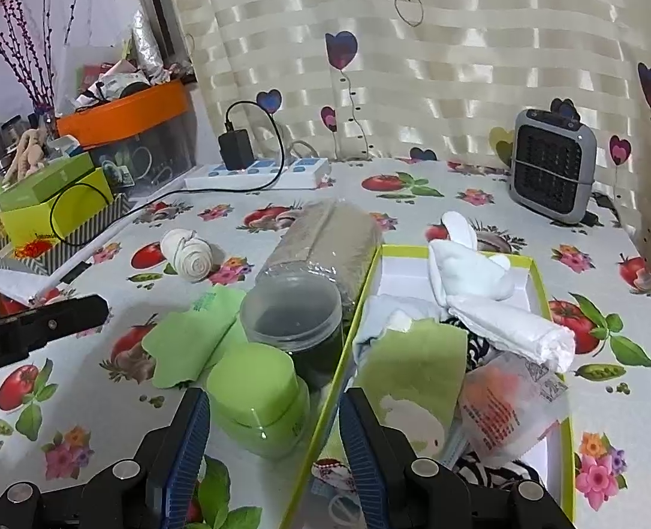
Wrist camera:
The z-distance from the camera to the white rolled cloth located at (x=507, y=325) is 21 centimeters.
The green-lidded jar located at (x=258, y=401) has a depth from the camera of 18 centimeters.
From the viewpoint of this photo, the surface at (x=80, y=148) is 62 centimeters away.
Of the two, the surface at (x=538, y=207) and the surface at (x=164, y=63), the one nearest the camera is the surface at (x=538, y=207).
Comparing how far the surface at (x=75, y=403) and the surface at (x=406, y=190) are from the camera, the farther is the surface at (x=406, y=190).
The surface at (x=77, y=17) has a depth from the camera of 61 centimeters.
